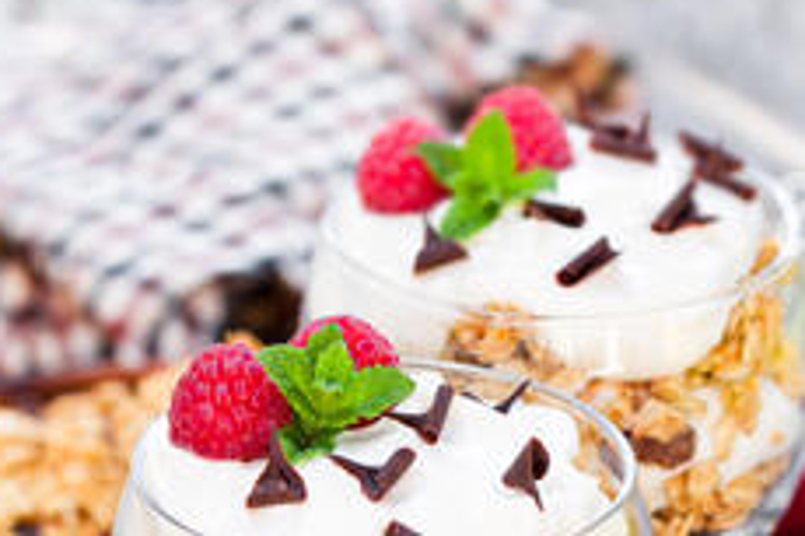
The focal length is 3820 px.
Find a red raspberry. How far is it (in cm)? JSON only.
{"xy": [225, 404], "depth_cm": 52.6}
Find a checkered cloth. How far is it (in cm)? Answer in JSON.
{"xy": [120, 148], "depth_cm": 88.7}
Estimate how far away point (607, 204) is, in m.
0.609
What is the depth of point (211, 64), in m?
0.904
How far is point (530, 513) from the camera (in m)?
0.521
